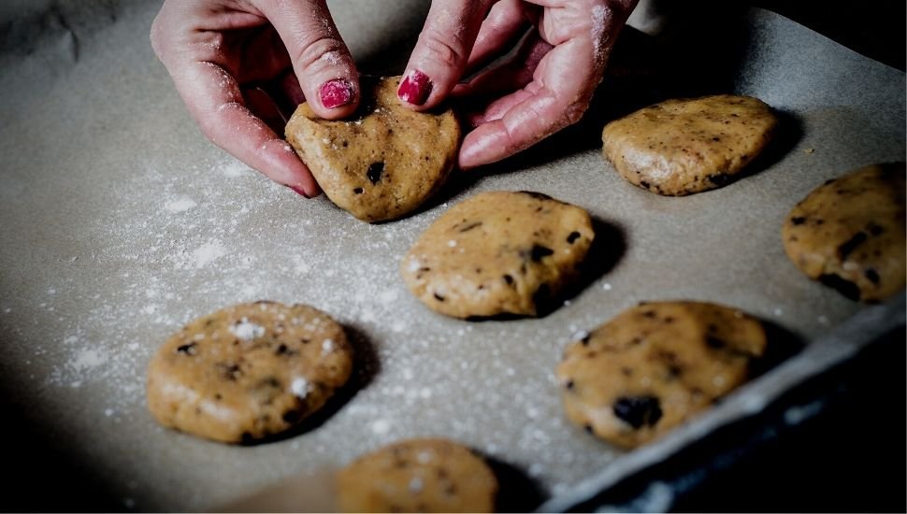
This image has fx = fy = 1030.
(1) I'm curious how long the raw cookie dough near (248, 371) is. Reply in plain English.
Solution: Around 7.4 centimetres, longest side.
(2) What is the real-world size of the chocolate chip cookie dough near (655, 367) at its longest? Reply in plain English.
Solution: Roughly 7.1 centimetres at its longest.
